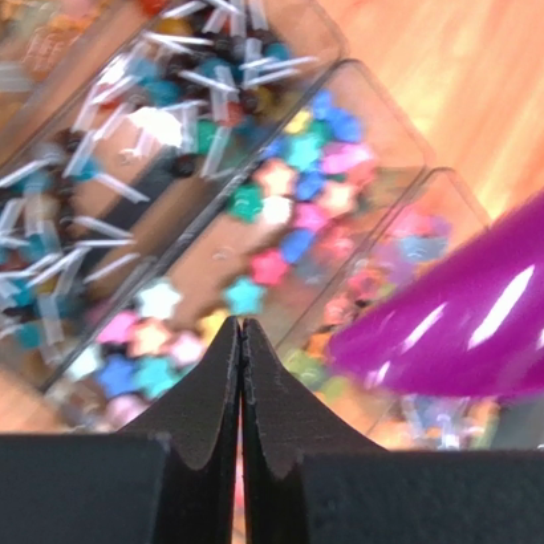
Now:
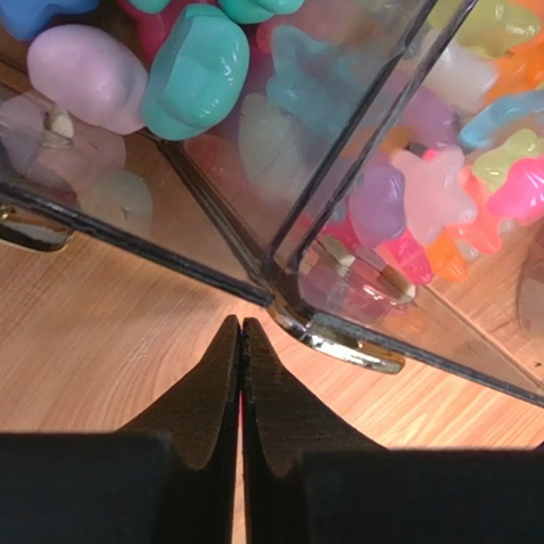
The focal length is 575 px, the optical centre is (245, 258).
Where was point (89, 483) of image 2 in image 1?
on the gripper
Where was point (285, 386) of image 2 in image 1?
on the gripper
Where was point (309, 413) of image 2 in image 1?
on the gripper
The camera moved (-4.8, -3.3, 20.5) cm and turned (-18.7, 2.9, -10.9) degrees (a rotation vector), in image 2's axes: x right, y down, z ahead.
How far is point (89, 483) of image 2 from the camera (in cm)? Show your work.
Same point in image 1: it moves with the camera, so can't triangulate
Depth by eye ≈ 3.2 cm
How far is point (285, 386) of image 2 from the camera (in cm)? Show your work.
Same point in image 1: it moves with the camera, so can't triangulate
Depth by eye ≈ 9.8 cm
